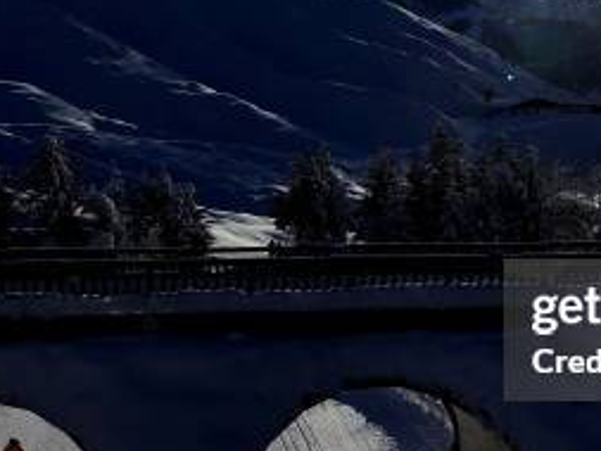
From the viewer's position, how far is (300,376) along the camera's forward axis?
20.9m

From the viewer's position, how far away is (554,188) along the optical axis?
229ft

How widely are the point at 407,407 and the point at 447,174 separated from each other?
929 inches

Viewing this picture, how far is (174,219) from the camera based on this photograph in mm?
56218

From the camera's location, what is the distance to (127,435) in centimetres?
2040

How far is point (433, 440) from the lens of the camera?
32.2m

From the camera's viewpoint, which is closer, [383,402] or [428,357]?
[428,357]

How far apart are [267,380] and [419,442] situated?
12.6 metres

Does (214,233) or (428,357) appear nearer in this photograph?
(428,357)

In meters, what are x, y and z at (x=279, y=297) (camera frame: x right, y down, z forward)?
(-0.42, 1.47, 21.20)

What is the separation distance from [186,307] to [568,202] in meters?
52.2

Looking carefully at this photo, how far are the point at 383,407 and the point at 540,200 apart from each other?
2740 centimetres

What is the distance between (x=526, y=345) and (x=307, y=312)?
4.71m

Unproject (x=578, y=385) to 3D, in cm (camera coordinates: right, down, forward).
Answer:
(591, 340, 2169)

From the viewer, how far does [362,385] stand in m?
21.1

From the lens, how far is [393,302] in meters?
21.5

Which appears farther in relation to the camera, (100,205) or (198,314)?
(100,205)

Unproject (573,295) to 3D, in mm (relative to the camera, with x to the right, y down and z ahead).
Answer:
(5959, 1532, 22174)

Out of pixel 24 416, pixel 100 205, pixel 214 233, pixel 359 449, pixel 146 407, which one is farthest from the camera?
pixel 214 233

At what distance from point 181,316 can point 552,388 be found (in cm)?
787

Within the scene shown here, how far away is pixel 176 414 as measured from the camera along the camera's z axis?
20.6m

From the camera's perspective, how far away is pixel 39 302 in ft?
68.3

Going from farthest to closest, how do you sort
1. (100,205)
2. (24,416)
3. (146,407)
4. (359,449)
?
(100,205) → (24,416) → (359,449) → (146,407)
